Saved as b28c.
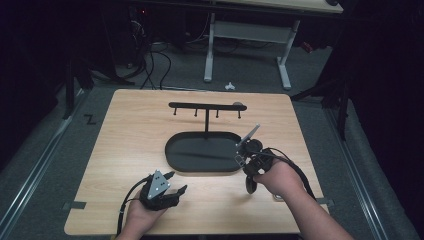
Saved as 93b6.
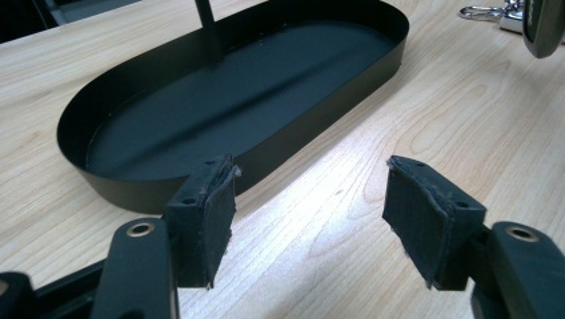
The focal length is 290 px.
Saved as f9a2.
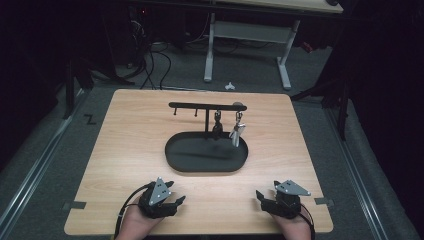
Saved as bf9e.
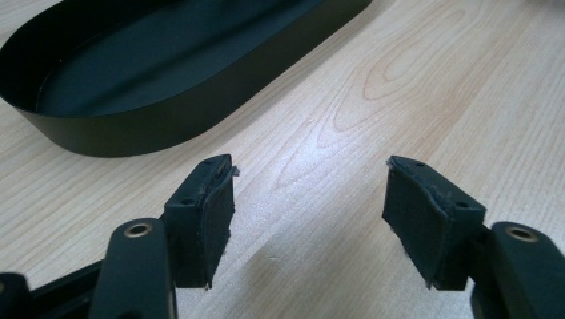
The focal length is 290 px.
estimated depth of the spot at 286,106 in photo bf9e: 16.9 cm.
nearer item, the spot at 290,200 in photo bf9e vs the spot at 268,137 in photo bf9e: The spot at 290,200 in photo bf9e.
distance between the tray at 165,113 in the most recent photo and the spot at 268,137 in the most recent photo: 5.3 cm.
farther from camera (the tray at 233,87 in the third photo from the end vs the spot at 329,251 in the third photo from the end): The tray at 233,87 in the third photo from the end.
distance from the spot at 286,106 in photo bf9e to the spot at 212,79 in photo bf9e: 4.6 cm.
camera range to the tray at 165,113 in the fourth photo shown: 14.1 cm.
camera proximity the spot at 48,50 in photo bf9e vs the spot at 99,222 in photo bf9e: The spot at 99,222 in photo bf9e.
